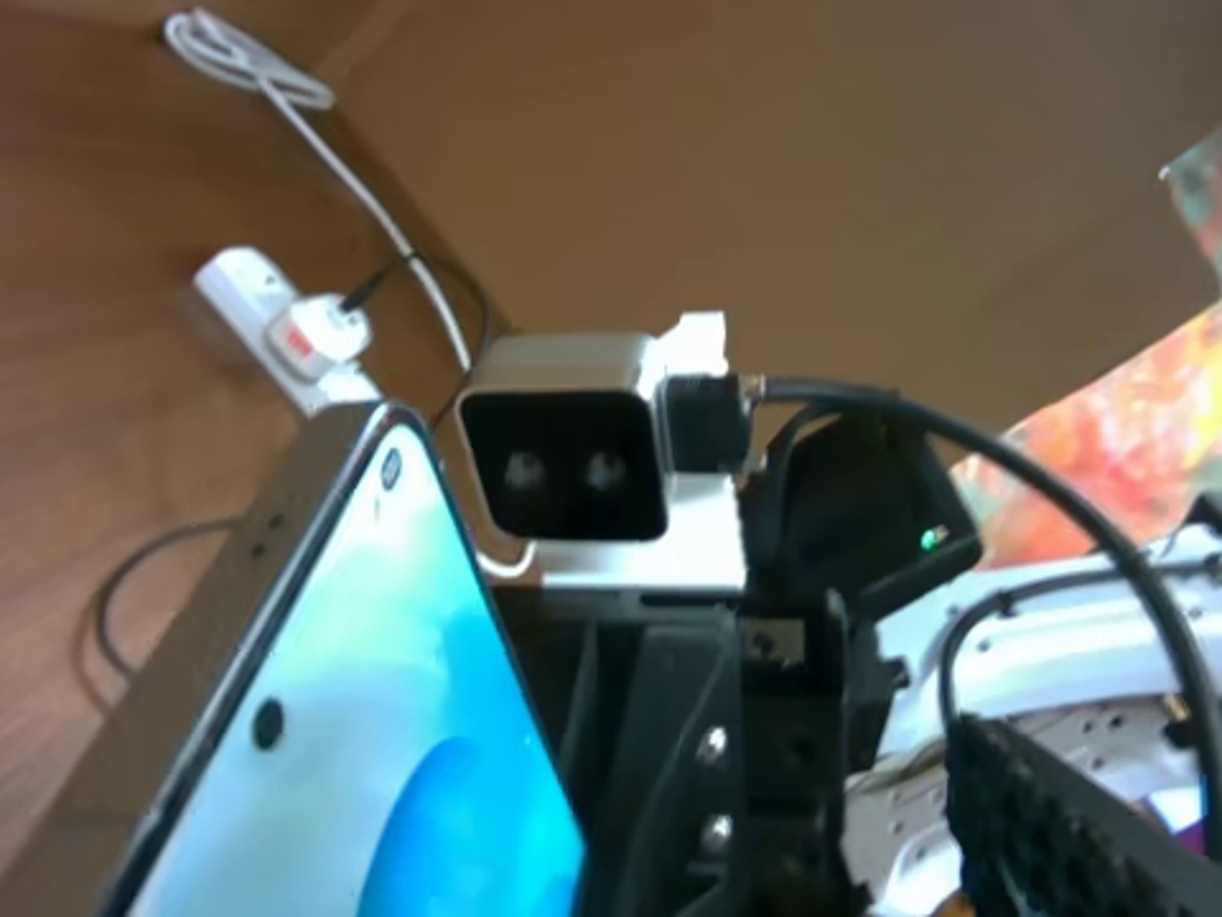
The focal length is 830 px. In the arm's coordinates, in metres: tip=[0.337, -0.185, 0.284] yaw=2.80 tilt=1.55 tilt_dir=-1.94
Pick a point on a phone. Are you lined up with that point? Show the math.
Phone: at (360, 798)
Where the gripper would land if lowered straight down: below the image
Offset right in the image ~ -0.025 m
Offset up in the image ~ -0.012 m, after correcting for the viewing angle (in raw pixels, the point is above the landing spot)
Image right, in the arm's axes = (cos(yaw), sin(yaw)) = (cos(2.80), sin(2.80)) = (-0.942, 0.335)
Image up, in the arm's axes = (-sin(yaw), cos(yaw)) = (-0.335, -0.942)
Move = offset right * image right + offset up * image up = -0.025 * (-0.942, 0.335) + (-0.012) * (-0.335, -0.942) = (0.028, 0.003) m
Goal = tip + move = (0.337, -0.185) + (0.028, 0.003) = (0.365, -0.182) m
Distance to move = sqrt(0.028**2 + 0.003**2) = 0.028 m
Lined up (within 0.02 m)? 0.028 >= 0.02, so no
